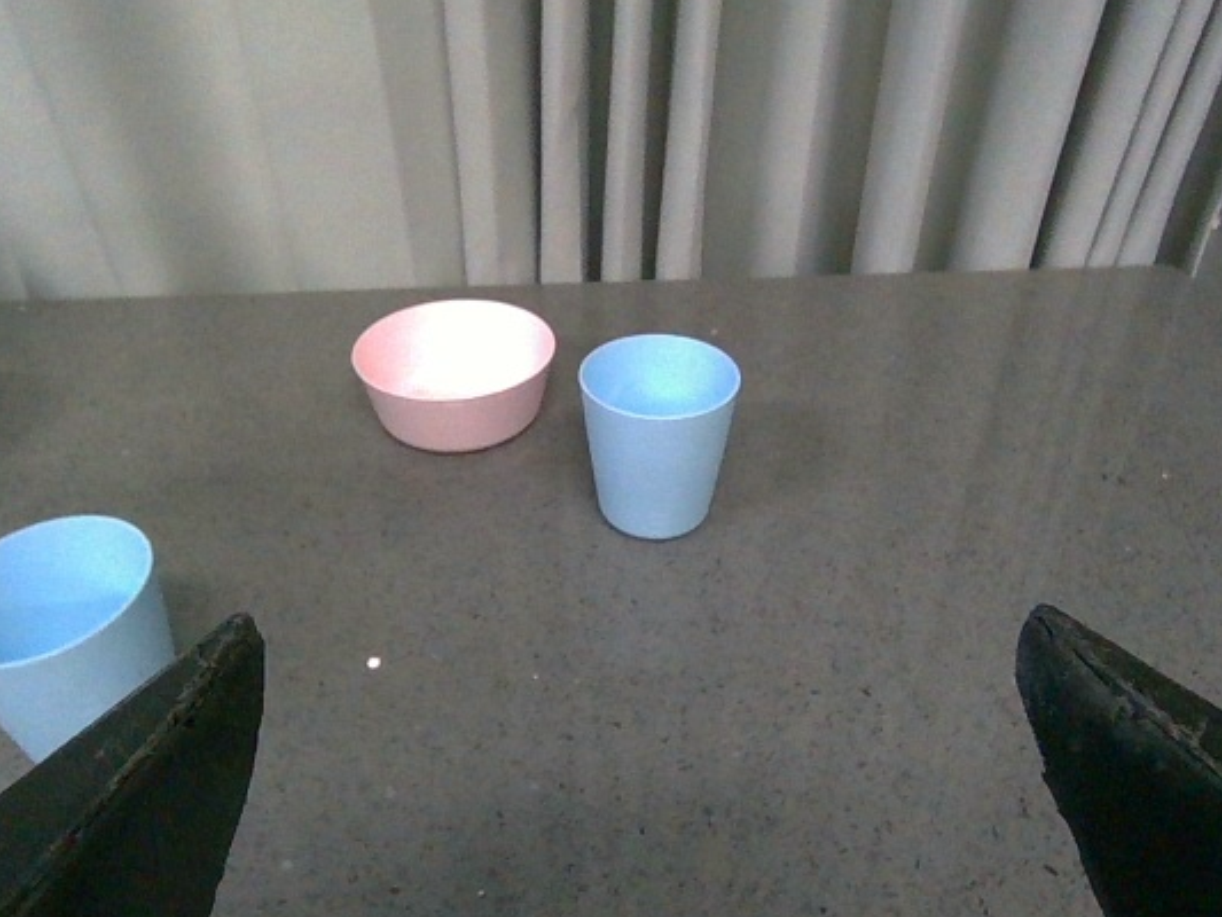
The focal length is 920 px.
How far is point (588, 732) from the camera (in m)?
0.359
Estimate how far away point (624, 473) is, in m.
0.435
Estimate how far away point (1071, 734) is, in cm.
9.0
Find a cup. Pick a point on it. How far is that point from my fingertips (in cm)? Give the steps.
Where the fingertips would meet: pixel (634, 635), depth: about 10.0 cm
Cup: pixel (661, 395), depth: about 46.8 cm
Ahead = object depth - fingertip depth = 46.8 - 10.0 = 36.8 cm
Right of the fingertips: about 4.3 cm
Down from the fingertips: about -4.1 cm
Straight-line distance = sqrt(ahead^2 + right^2 + down^2) = sqrt(36.8^2 + 4.3^2 + (-4.1)^2) = 37.3 cm
